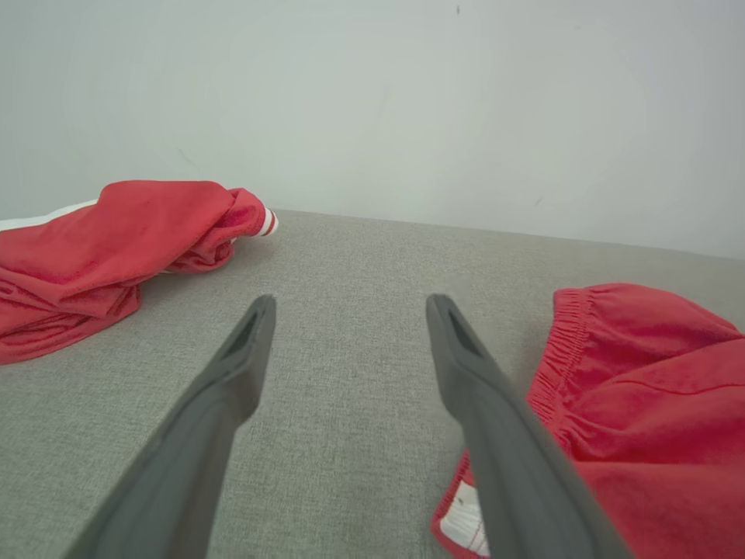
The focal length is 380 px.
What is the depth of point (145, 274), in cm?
26.0
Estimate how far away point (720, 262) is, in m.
0.445
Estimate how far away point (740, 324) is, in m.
0.311
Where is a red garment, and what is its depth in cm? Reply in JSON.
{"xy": [51, 286], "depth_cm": 23.3}
